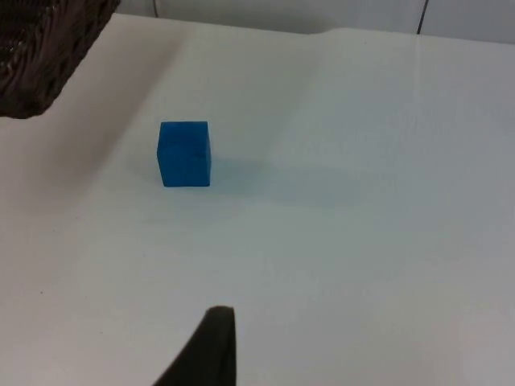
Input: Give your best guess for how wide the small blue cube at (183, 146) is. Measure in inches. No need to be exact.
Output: Just about 2 in.
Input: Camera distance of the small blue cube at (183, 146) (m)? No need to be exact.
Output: The depth is 0.47 m.
